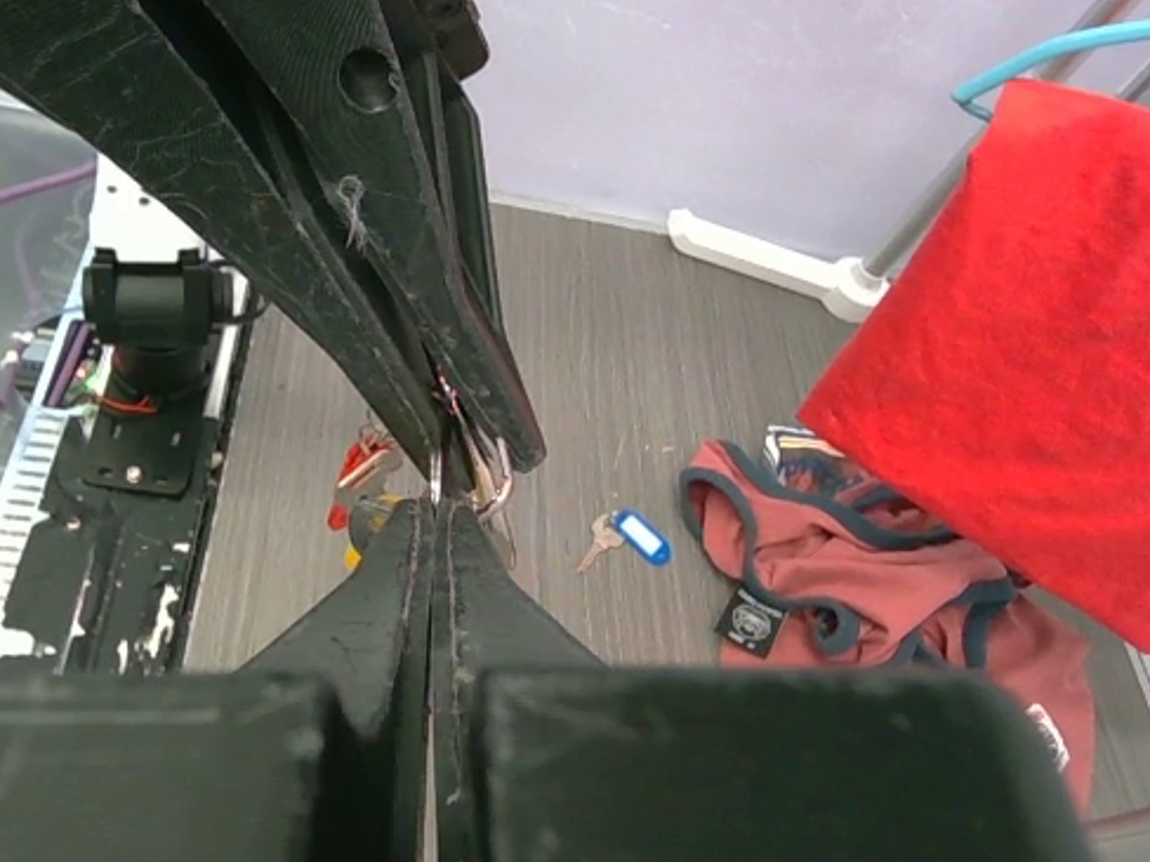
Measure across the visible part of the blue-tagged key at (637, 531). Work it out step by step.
Physical size ≈ 4.9 cm
Edges: (616, 513), (668, 558)
Size in the image = √((668 - 616)² + (558 - 513)²) = 69 px
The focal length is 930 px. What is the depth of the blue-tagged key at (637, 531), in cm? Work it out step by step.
Depth = focal length · physical size / size in the image = 930 · 4.9 / 69 = 66.0 cm
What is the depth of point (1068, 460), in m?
0.498
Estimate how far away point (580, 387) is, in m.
0.747
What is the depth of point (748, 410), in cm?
77.0
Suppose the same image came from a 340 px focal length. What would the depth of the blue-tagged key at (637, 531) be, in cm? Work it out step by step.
Depth = focal length · physical size / size in the image = 340 · 4.9 / 69 = 24.1 cm
